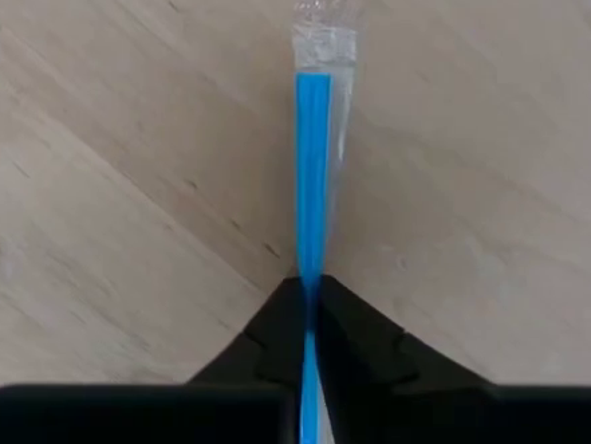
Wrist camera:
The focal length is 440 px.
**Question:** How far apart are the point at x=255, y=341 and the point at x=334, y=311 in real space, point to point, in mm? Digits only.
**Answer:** 20

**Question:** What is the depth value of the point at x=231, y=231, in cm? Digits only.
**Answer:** 8.8

